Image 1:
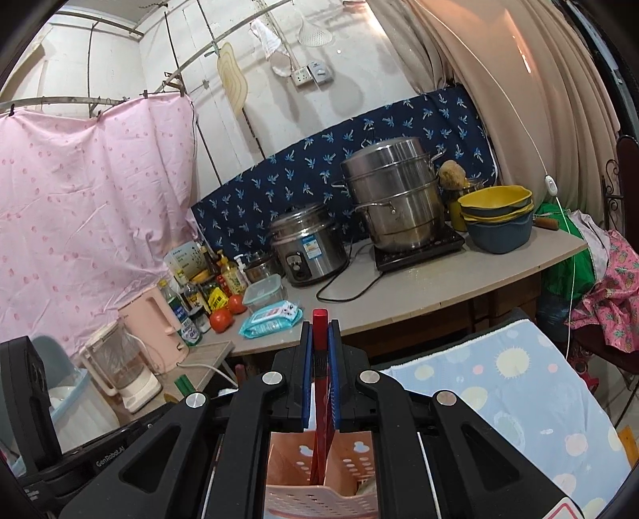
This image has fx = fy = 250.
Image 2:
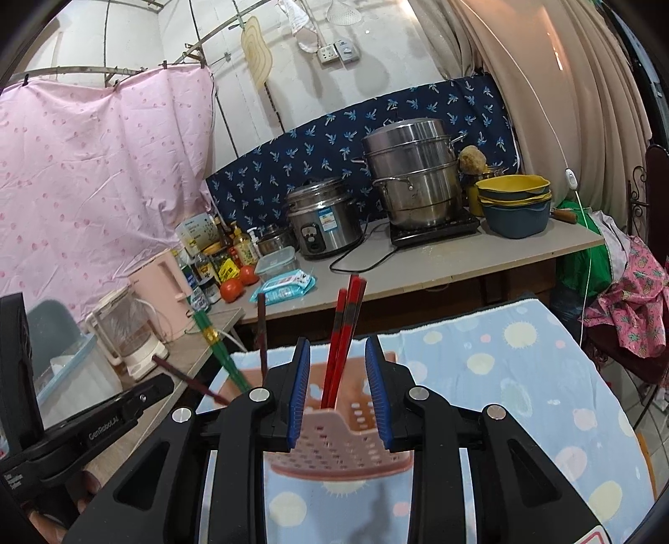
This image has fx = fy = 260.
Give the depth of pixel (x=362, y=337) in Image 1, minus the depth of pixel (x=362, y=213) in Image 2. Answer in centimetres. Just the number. -45.5
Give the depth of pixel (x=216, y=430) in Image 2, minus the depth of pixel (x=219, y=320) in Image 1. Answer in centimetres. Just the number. -73.6
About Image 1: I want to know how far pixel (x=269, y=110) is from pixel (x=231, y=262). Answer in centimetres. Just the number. 76.8
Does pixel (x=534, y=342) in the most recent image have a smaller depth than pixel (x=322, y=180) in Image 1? yes
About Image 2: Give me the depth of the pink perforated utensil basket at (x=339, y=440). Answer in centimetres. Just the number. 20.6
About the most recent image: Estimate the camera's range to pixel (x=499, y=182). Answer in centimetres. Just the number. 67.1
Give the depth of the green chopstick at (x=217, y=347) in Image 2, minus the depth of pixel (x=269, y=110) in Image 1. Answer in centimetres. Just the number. -76.6
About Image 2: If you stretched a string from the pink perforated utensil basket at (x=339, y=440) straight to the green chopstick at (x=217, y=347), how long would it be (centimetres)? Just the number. 15.7
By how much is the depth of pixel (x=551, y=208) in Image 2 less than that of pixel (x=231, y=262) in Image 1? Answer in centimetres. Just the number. 42.8
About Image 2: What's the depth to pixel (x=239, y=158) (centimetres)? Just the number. 107.6
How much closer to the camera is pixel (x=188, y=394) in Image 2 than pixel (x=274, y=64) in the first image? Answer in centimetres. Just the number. 27.5
